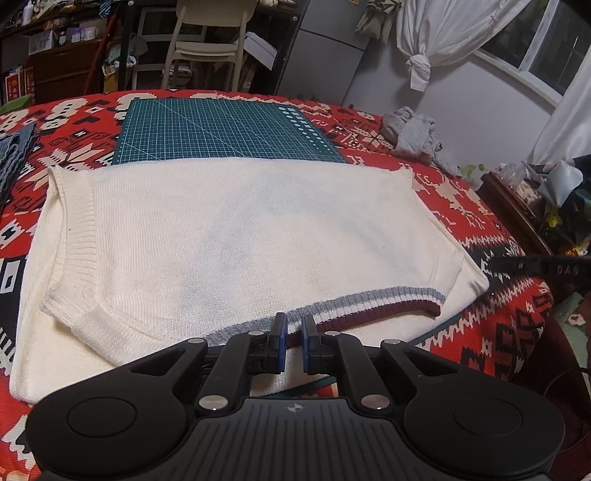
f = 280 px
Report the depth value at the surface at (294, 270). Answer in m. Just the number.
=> 0.195
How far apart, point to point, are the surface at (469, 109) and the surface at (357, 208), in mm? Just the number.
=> 1323
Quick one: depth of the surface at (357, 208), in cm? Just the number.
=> 25.9
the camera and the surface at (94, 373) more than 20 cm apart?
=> no
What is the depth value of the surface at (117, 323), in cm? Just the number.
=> 12.6
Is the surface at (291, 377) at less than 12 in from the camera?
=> yes
